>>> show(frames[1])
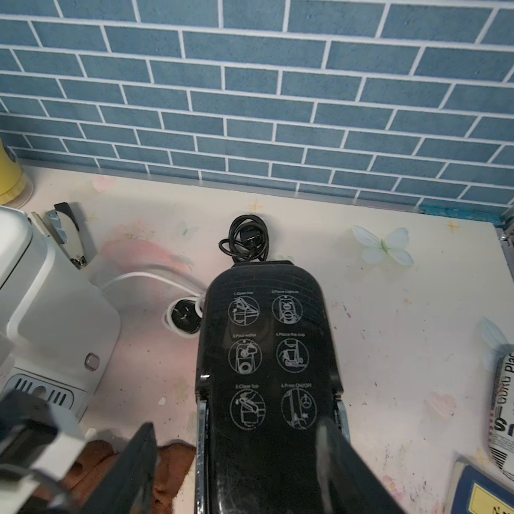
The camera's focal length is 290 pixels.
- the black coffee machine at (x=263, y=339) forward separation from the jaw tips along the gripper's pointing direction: 98 mm.
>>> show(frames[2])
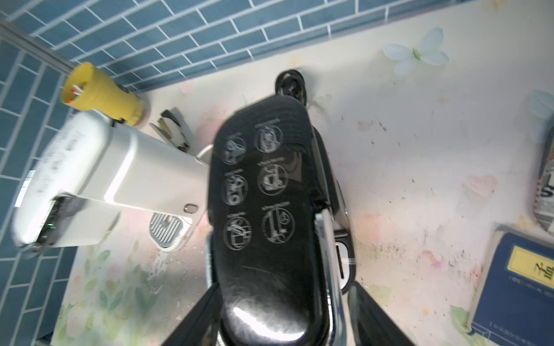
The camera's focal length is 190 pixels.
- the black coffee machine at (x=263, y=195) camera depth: 136 mm.
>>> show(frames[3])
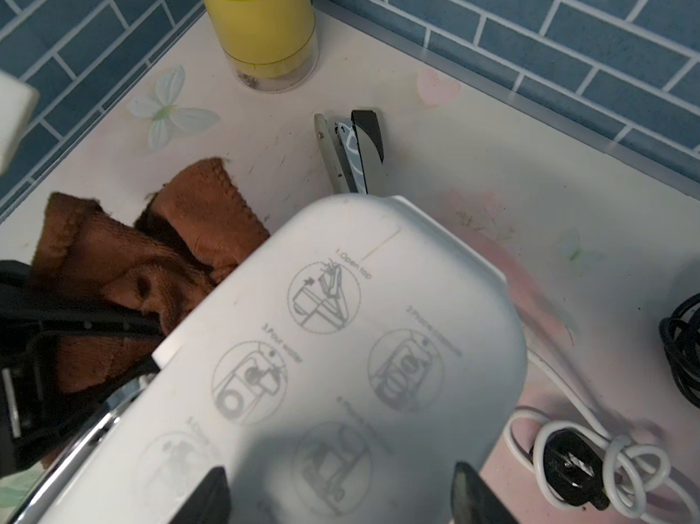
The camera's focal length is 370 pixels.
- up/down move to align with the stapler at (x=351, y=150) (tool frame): 19 mm up.
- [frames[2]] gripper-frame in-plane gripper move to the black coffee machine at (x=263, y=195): 12 mm to the left; 18 mm up.
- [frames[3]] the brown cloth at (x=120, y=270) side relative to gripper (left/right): Left.
